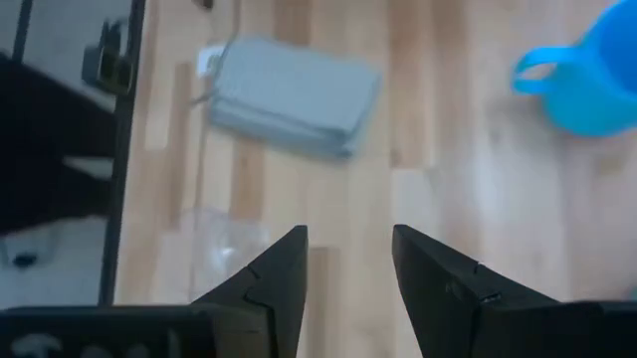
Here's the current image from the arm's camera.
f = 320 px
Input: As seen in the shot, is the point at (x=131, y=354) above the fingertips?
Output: No
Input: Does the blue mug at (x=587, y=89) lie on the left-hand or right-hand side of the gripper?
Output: Right
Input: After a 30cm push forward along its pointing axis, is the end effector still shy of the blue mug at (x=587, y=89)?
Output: No
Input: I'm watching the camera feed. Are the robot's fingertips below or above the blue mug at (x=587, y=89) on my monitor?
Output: Below
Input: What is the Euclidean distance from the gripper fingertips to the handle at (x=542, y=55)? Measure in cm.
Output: 23.9cm
